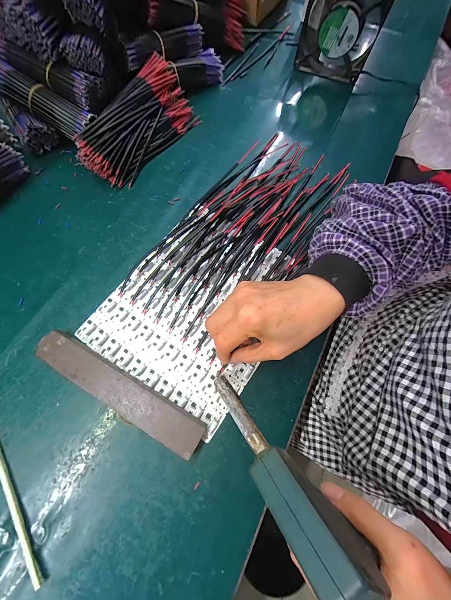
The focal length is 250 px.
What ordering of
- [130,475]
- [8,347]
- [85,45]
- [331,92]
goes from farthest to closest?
1. [331,92]
2. [85,45]
3. [8,347]
4. [130,475]

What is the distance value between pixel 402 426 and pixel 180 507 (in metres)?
0.221

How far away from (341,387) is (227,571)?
0.223 metres

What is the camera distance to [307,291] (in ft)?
0.766

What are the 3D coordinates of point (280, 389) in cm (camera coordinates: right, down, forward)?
(6.1, 10.3, 28.6)

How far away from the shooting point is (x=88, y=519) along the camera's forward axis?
9.02 inches

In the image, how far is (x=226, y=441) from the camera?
26.2 centimetres

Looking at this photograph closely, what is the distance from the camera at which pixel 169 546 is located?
0.227 m

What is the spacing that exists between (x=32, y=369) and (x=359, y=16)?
673mm

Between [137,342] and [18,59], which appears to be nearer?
[137,342]

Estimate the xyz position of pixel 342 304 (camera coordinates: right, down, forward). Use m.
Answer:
(0.104, 0.005, 0.233)

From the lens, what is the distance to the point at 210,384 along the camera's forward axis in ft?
0.917

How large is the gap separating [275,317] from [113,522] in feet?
0.816

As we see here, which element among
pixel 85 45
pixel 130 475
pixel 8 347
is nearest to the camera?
pixel 130 475

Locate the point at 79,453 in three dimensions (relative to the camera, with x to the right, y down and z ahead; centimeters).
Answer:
(-15.1, 15.9, 24.7)

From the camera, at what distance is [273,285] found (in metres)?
0.249

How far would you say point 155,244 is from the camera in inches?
13.47

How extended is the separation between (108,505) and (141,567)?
0.059 metres

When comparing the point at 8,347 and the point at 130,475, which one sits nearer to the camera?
the point at 130,475

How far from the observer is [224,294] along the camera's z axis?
1.045ft

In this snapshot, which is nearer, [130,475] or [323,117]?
[130,475]

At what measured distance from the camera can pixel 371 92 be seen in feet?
1.545

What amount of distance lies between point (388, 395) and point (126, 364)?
0.905 ft
